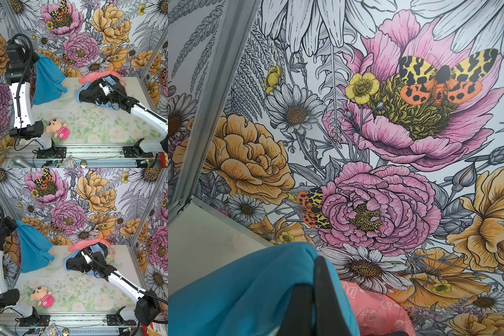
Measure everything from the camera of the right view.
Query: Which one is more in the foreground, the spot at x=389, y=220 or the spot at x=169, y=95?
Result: The spot at x=169, y=95.
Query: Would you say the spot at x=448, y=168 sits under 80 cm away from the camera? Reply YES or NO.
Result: YES.
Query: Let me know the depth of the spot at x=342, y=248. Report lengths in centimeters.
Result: Around 64.5 cm.
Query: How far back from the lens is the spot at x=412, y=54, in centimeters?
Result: Around 35.0 cm.
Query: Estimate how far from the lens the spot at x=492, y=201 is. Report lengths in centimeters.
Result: Around 50.0 cm.
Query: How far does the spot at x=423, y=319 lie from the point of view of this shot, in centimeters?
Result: Around 80.9 cm.
